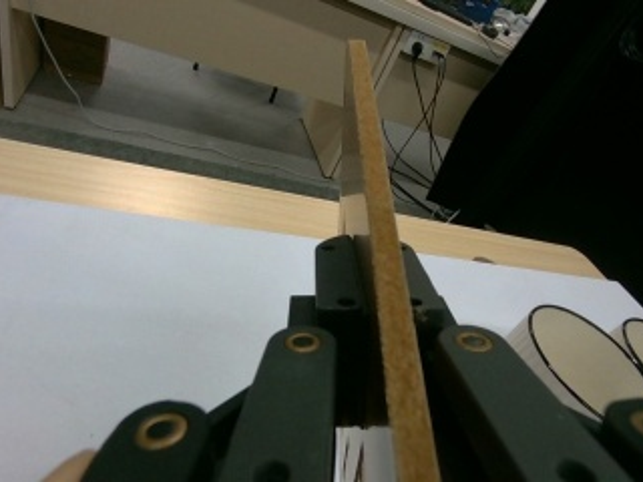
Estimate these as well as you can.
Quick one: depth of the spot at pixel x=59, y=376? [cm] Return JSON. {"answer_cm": 23}
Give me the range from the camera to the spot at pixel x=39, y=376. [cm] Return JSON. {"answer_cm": 22}
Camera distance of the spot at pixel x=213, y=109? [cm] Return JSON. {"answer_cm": 202}
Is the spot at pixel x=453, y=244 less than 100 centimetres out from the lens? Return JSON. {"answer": true}
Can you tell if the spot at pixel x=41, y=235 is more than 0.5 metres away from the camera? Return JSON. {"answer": false}
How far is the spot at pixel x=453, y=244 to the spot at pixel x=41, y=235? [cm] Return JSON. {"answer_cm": 43}
